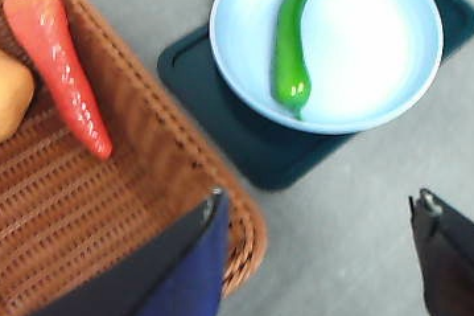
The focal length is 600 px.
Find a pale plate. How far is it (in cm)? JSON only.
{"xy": [370, 23], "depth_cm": 55.6}
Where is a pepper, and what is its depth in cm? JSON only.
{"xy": [291, 78], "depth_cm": 49.4}
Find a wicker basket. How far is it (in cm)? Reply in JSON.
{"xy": [3, 228], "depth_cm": 43.0}
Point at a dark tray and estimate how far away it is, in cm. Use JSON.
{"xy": [273, 154], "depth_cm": 48.5}
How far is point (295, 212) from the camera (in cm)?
46.5
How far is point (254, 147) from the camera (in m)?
0.486
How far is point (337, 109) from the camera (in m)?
0.510
